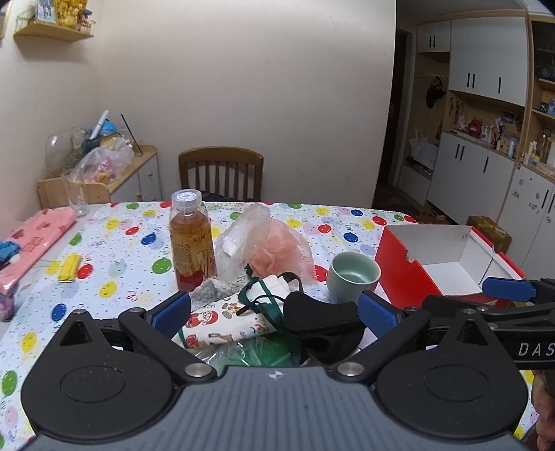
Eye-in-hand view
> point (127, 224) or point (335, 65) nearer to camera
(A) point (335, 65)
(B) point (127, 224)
(B) point (127, 224)
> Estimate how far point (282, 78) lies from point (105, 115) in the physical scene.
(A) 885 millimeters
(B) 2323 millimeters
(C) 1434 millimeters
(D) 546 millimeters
(A) 885 millimeters
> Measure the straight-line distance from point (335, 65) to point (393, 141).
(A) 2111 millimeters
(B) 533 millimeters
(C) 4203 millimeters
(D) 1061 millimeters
(A) 2111 millimeters
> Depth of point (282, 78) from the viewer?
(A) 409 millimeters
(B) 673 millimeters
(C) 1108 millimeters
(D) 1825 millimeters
(C) 1108 millimeters
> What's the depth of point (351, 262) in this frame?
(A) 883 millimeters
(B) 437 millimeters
(B) 437 millimeters
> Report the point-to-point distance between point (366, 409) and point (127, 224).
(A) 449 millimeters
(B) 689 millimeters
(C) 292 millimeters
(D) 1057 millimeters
(B) 689 millimeters
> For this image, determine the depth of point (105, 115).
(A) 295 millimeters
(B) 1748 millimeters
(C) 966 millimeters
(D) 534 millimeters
(C) 966 millimeters
